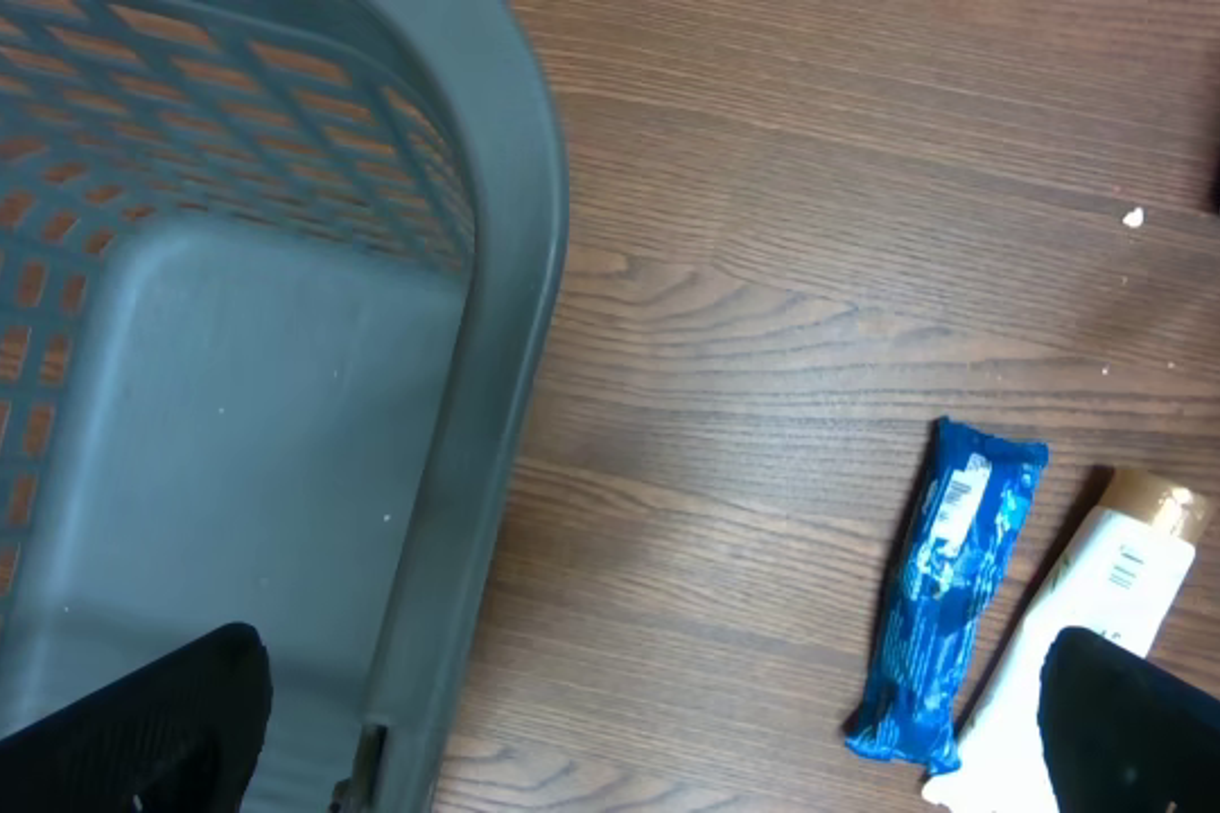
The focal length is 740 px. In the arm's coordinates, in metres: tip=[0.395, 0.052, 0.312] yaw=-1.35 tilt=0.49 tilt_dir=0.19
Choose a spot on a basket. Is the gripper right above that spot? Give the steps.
Basket: at (242, 181)
Going straight down, the gripper lands at: (630, 489)
Offset right in the picture ≈ -0.176 m
Offset up in the picture ≈ 0.141 m
Picture right, in the arm's axes = (cos(yaw), sin(yaw)) = (cos(-1.35), sin(-1.35)) = (0.219, -0.976)
Picture up, in the arm's axes = (-sin(yaw), cos(yaw)) = (0.976, 0.219)
Move = offset right · picture right + offset up · picture up = -0.176 · (0.219, -0.976) + 0.141 · (0.976, 0.219) = (0.099, 0.203) m
New position = tip + move = (0.395, 0.052) + (0.099, 0.203) = (0.494, 0.255) m
Length of the move = √(0.099² + 0.203²) = 0.226 m
Lined up (within 0.02 m)? 0.226 ≥ 0.02, so no
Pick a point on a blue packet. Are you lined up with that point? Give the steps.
Blue packet: at (986, 470)
Going straight down, the gripper lands at: (630, 489)
Offset right in the picture ≈ 0.187 m
Offset up in the picture ≈ 0.014 m
Picture right, in the arm's axes = (cos(yaw), sin(yaw)) = (cos(-1.35), sin(-1.35)) = (0.219, -0.976)
Picture up, in the arm's axes = (-sin(yaw), cos(yaw)) = (0.976, 0.219)
Move = offset right · picture right + offset up · picture up = 0.187 · (0.219, -0.976) + 0.014 · (0.976, 0.219) = (0.055, -0.179) m
New position = tip + move = (0.395, 0.052) + (0.055, -0.179) = (0.450, -0.127) m
Length of the move = √(0.055² + (-0.179)²) = 0.187 m
Lined up (within 0.02 m)? 0.187 ≥ 0.02, so no
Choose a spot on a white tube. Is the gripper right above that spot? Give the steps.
White tube: at (1110, 588)
Going straight down, the gripper lands at: (630, 489)
Offset right in the picture ≈ 0.247 m
Offset up in the picture ≈ -0.045 m
Picture right, in the arm's axes = (cos(yaw), sin(yaw)) = (cos(-1.35), sin(-1.35)) = (0.219, -0.976)
Picture up, in the arm's axes = (-sin(yaw), cos(yaw)) = (0.976, 0.219)
Move = offset right · picture right + offset up · picture up = 0.247 · (0.219, -0.976) + (-0.045) · (0.976, 0.219) = (0.010, -0.251) m
New position = tip + move = (0.395, 0.052) + (0.010, -0.251) = (0.405, -0.199) m
Length of the move = √(0.010² + (-0.251)²) = 0.251 m
Lined up (within 0.02 m)? 0.251 ≥ 0.02, so no
